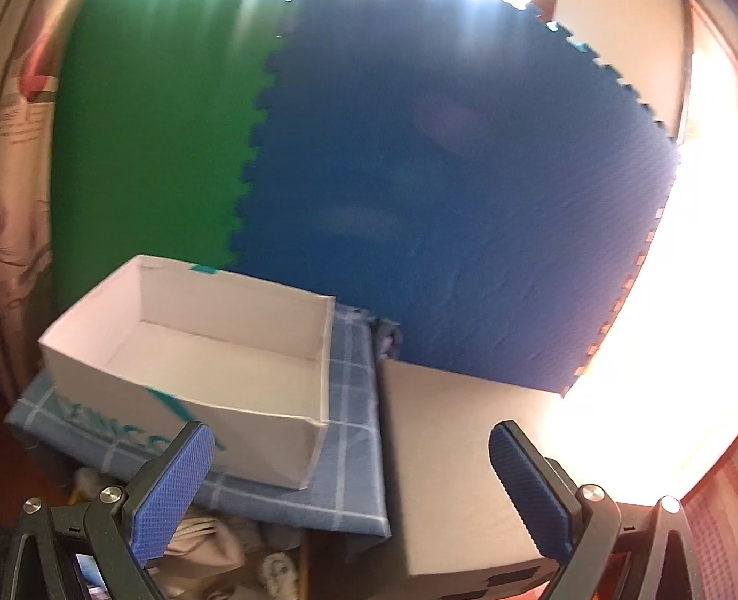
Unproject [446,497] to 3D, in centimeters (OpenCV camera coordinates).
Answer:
(10.6, 25.7, 37.0)

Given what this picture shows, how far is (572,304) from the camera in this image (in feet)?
2.43

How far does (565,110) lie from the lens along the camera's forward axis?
51.5cm

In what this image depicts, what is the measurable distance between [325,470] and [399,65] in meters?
0.63

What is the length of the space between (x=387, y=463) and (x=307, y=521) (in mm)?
168

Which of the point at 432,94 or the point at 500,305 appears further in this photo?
the point at 500,305

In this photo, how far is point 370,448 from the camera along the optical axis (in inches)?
14.80

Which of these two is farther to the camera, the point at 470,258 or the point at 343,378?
the point at 470,258

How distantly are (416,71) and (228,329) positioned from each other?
0.54 metres

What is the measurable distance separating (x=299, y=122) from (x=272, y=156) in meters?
0.08

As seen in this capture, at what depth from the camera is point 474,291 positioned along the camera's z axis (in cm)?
71.9

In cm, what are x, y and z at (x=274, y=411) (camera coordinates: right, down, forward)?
(-11.8, 13.8, 38.1)

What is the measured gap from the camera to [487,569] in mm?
286

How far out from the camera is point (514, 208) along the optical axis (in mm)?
631

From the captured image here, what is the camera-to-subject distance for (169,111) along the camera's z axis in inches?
19.17

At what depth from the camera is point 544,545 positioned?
2.35 inches

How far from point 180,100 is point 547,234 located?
82.1cm

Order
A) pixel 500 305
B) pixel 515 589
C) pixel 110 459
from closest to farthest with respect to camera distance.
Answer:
pixel 110 459, pixel 515 589, pixel 500 305

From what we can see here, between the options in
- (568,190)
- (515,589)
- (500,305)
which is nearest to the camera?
(515,589)

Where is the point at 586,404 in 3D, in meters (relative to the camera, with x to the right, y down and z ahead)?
(0.585, 0.263, 0.705)

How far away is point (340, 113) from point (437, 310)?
1.528 ft

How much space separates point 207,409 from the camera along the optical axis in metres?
0.22

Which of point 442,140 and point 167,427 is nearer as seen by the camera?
point 167,427
